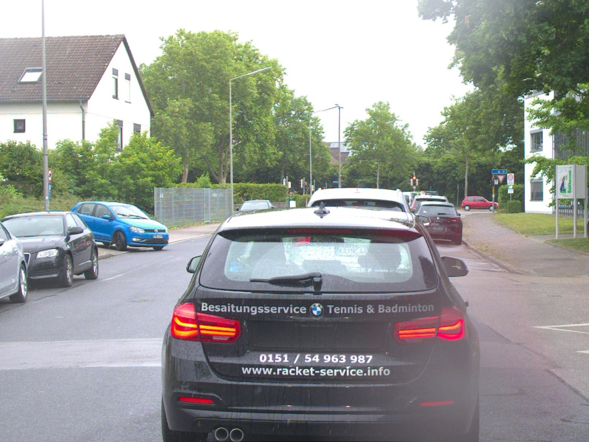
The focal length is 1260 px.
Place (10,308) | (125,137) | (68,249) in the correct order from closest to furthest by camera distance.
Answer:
(10,308)
(68,249)
(125,137)

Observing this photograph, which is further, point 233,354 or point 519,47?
point 519,47

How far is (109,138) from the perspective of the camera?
59354 millimetres

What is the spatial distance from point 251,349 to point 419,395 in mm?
863

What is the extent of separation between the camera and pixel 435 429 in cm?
622

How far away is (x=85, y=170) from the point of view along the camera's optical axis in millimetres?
58459

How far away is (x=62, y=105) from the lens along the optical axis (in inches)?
2476

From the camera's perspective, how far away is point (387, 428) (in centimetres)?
613

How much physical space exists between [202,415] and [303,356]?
0.59 metres

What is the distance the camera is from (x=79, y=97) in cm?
6227

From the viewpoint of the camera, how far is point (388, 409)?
20.4 feet

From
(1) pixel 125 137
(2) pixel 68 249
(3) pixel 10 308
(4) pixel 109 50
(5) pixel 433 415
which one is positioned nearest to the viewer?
(5) pixel 433 415

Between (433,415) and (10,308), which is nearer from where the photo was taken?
(433,415)

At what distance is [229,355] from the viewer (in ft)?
20.7

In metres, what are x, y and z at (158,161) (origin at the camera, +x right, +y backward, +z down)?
(-6.32, -58.74, -2.74)

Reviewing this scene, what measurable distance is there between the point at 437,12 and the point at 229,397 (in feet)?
92.5

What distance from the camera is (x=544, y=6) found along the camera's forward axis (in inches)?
1345

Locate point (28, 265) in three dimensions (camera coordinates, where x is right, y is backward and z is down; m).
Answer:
(-4.04, -19.17, 0.67)

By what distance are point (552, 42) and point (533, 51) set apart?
0.56 m

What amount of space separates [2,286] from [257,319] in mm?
11714

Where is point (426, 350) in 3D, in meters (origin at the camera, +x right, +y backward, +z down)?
(0.66, -6.34, 0.64)

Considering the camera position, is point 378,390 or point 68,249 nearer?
point 378,390

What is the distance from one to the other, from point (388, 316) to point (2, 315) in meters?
11.8
